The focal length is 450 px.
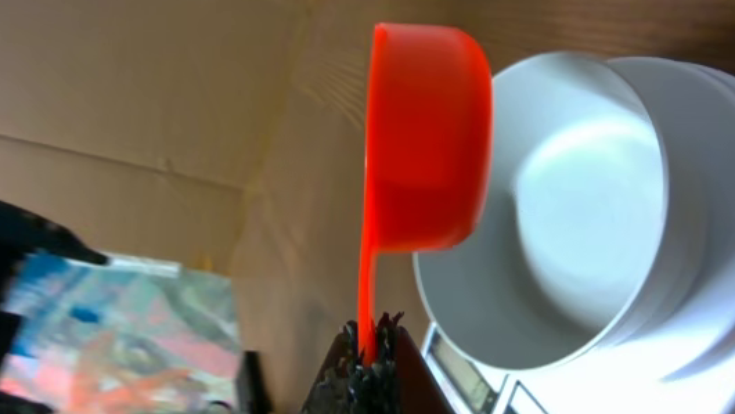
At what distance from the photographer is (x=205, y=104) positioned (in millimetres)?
872

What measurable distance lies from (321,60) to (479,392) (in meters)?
0.60

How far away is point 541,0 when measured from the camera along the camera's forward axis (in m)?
0.30

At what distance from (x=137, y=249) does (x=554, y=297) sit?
0.95 m

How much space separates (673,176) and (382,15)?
1.560 feet

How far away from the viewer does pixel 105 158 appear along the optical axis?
33.61 inches

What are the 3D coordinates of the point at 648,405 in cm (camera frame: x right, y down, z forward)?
(10.5, 7.4, 16.9)

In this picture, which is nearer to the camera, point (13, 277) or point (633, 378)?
point (633, 378)

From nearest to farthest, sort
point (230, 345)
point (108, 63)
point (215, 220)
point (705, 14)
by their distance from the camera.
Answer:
point (705, 14)
point (108, 63)
point (215, 220)
point (230, 345)

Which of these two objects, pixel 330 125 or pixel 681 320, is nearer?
pixel 681 320

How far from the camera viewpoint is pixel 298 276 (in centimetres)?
60.6

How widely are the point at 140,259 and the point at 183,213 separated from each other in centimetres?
14.3

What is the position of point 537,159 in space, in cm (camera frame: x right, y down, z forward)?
(8.0, -2.2, 21.3)

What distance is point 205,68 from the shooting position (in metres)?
0.85

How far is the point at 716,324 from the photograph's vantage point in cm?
14.5

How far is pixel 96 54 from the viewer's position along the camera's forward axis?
2.569 ft

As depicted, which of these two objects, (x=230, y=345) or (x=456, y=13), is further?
(x=230, y=345)

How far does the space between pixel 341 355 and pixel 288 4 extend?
89.9 centimetres

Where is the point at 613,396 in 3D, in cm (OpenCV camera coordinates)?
(9.9, 7.6, 18.1)

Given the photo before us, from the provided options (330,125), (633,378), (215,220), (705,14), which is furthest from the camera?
(215,220)

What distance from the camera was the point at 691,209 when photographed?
139mm

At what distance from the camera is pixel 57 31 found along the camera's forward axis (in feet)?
2.47

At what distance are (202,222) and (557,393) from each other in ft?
2.89
